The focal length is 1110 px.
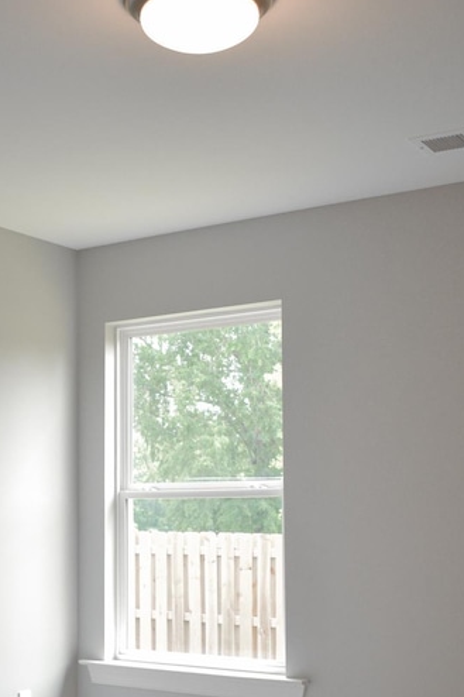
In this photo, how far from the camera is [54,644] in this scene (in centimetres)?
490

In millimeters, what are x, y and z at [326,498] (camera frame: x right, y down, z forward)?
(381, 609, 4478)

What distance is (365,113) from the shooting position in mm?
3586

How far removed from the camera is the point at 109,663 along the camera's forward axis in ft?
15.9

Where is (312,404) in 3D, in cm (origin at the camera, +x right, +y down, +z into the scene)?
(33, 23, 456)

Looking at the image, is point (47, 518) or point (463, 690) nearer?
point (463, 690)

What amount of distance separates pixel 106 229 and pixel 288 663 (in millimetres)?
2020

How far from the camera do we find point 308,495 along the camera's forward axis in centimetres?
452

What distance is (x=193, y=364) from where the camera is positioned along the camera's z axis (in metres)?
5.02

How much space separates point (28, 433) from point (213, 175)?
4.93 ft

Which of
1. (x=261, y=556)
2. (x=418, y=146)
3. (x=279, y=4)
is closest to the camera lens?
(x=279, y=4)

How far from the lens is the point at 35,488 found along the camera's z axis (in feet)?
16.1

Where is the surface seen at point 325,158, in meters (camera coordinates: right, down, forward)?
(0.33, -0.67, 4.01)

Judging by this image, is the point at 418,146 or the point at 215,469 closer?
the point at 418,146

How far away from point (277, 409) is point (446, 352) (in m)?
0.81

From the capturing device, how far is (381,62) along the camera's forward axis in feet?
10.5

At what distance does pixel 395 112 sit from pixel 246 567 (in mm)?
2066

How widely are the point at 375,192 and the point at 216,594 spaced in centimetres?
182

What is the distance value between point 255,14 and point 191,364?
97.1 inches

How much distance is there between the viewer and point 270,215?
4766 mm

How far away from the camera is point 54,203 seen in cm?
447

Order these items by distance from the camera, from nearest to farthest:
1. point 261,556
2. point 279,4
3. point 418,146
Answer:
1. point 279,4
2. point 418,146
3. point 261,556

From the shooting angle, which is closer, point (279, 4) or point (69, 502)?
point (279, 4)
